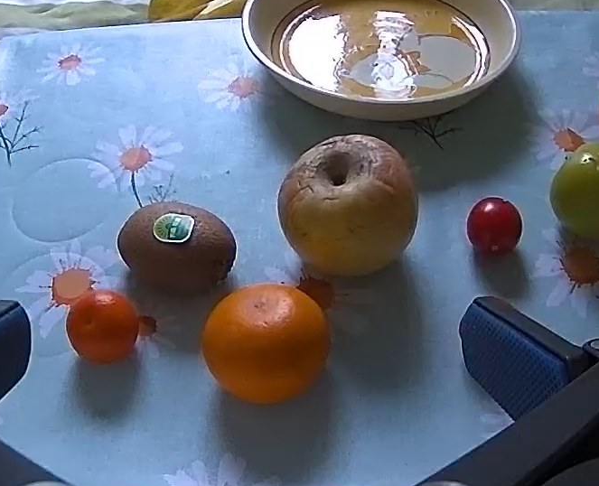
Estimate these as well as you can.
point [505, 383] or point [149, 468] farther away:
point [149, 468]
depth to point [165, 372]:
0.331 m
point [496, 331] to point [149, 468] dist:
0.217 m
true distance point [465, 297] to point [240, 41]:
0.273 m
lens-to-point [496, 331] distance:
0.130 m
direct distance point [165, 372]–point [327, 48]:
0.273 m
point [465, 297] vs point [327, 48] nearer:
point [465, 297]
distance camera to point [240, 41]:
0.504 m
